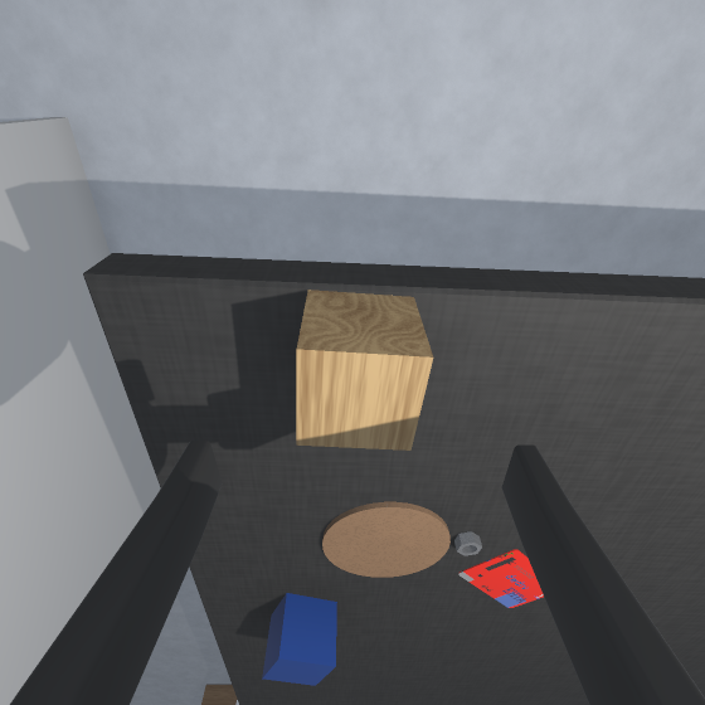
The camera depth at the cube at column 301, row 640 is 30.7 cm.
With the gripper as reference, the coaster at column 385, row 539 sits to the right.
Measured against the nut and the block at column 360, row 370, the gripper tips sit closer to the block.
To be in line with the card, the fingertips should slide 12.2 cm to the right.
